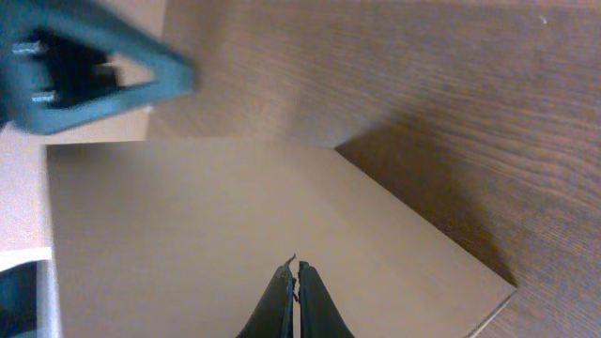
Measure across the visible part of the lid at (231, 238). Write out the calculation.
Physical size ≈ 23.4 cm
Edges: (53, 238), (447, 238)
Apparent size = 447 - 53 = 394 px
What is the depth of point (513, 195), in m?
0.203
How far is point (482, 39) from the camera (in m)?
0.220
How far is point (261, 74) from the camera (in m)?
0.416
